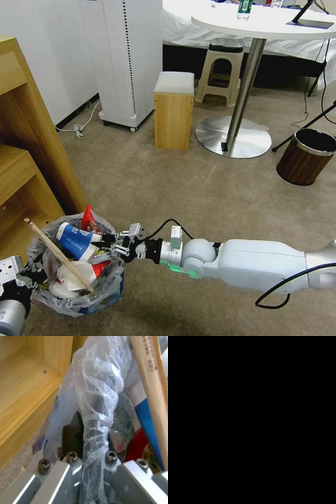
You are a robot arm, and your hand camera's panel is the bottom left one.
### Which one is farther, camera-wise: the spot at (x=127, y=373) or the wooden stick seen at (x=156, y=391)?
the spot at (x=127, y=373)

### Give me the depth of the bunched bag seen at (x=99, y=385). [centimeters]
11.5 cm

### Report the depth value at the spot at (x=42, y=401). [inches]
17.1 in

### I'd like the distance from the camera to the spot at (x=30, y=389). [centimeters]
44.4 cm

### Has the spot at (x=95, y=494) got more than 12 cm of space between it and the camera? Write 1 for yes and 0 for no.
0

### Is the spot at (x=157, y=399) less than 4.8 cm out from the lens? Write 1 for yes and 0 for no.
0

